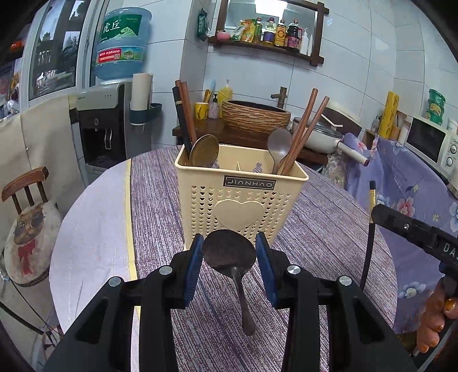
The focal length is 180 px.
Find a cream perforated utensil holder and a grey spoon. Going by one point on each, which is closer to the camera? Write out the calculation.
Cream perforated utensil holder: pixel (239, 200), depth ≈ 18.7 cm
Grey spoon: pixel (279, 144), depth ≈ 21.2 cm
Comparison: 18.7 < 21.2
Closer to the camera: cream perforated utensil holder
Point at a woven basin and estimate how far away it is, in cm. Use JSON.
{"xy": [255, 114], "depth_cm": 74.5}
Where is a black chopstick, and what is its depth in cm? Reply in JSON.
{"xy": [181, 120], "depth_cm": 19.1}
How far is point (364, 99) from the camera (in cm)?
88.8
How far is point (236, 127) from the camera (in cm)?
83.9
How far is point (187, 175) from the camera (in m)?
0.16
